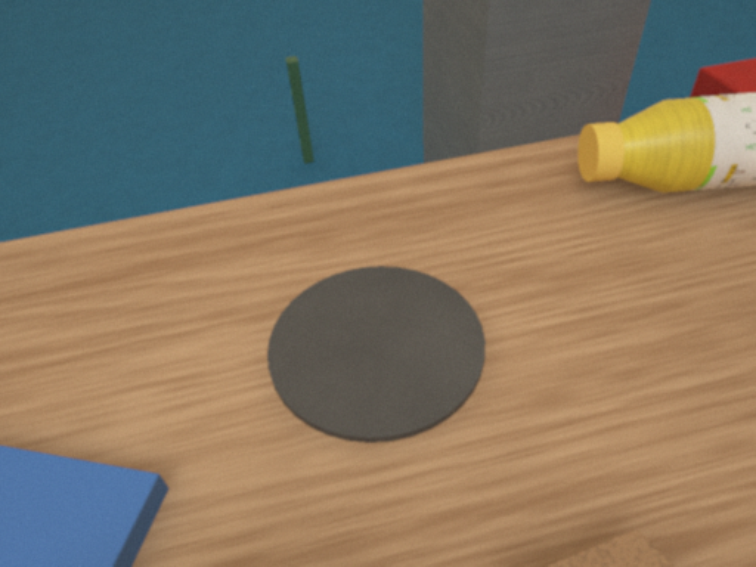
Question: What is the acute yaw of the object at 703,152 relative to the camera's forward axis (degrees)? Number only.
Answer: 90

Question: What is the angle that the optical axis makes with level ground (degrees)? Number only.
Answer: 45

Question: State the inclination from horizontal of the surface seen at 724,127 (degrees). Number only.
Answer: 39

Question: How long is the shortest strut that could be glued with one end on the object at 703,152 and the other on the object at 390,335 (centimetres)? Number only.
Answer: 10.2

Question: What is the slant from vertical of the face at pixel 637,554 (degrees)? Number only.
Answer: 63

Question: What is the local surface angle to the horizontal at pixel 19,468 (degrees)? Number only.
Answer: 0

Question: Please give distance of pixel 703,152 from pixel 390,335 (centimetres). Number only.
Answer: 18.2

